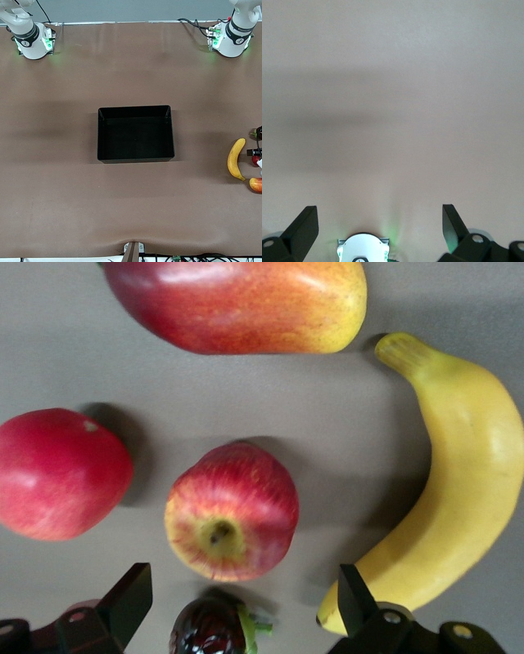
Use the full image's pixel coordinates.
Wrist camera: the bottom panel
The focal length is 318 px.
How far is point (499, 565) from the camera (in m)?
0.204
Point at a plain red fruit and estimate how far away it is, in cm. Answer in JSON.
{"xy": [61, 473], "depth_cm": 16.3}
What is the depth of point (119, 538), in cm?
25.5
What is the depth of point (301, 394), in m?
0.186
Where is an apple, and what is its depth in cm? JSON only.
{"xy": [232, 510], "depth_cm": 15.0}
